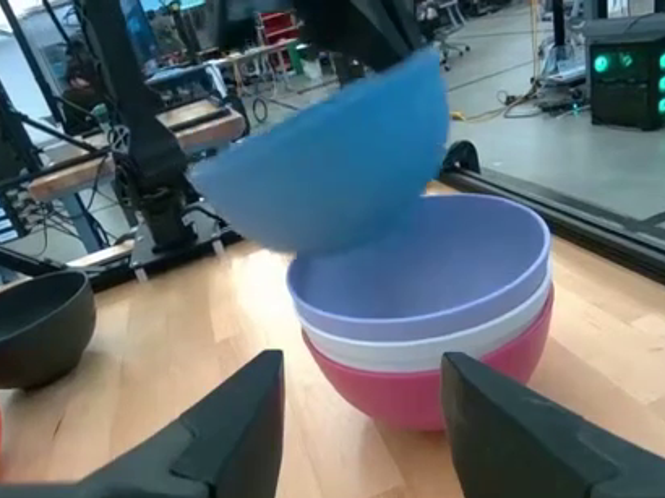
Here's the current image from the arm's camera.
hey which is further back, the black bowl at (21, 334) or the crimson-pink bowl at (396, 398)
The black bowl
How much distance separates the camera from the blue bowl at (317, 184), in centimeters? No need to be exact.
24 cm
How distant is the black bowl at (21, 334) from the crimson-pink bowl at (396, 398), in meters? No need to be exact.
0.36 m
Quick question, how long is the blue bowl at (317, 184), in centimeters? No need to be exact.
12 cm
